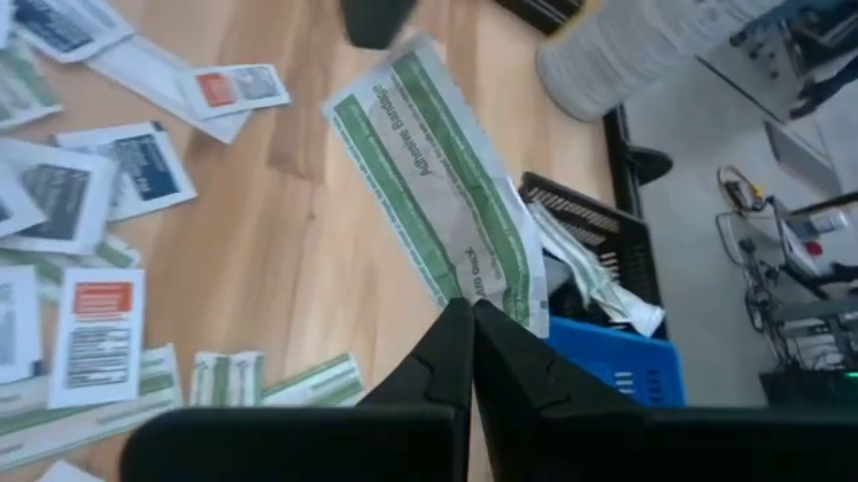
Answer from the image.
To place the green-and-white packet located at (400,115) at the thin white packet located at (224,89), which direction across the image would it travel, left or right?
left
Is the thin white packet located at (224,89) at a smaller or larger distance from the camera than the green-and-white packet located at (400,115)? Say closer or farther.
farther
